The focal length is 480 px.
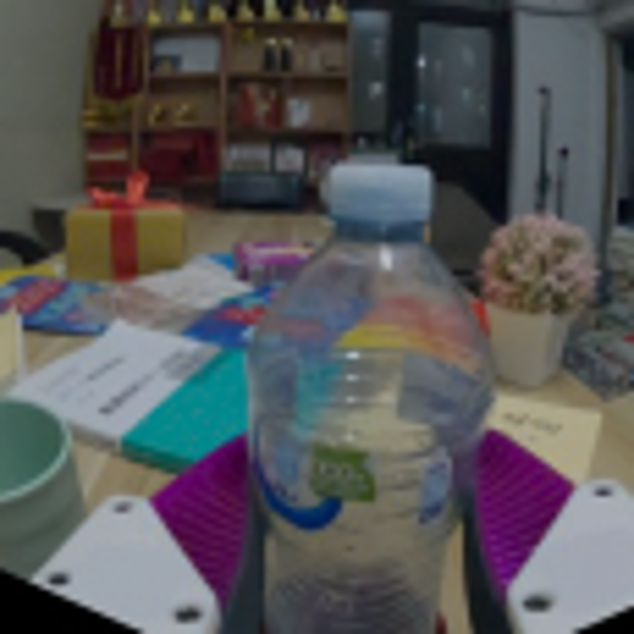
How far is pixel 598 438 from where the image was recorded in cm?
35.5

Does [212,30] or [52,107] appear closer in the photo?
[52,107]

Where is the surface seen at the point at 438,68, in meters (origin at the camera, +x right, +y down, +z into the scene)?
(0.906, -1.865, 3.222)

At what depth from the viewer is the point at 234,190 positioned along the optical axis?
2317 millimetres

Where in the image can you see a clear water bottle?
(366, 399)

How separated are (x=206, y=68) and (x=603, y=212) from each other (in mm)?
3508

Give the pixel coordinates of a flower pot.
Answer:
[537,278]

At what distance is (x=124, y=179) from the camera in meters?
3.09

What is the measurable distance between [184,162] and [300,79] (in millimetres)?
978

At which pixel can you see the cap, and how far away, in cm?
(377, 195), 9.8 cm

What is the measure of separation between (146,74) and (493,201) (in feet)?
9.27

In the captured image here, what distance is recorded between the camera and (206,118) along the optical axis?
3060 millimetres

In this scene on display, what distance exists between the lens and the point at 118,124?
116.38 inches

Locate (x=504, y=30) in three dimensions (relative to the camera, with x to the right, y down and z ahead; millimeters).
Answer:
(1469, -2236, 3109)

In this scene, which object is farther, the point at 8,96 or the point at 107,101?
the point at 107,101

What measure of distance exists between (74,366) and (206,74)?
300.1 cm

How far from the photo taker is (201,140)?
3042 mm

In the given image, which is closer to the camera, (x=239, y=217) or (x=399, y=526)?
(x=399, y=526)

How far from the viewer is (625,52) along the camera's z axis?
9.622ft

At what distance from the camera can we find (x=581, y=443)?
12.61 inches
